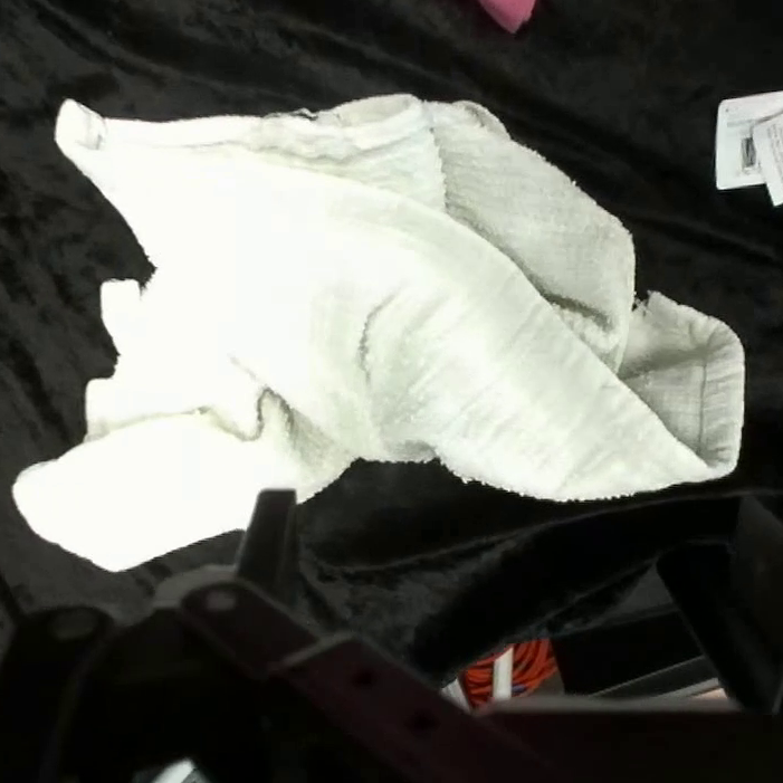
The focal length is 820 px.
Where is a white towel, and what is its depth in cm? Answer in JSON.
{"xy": [371, 302], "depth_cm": 28.7}
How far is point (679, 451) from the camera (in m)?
0.27
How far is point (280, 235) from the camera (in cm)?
28.8
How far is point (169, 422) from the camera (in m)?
0.31
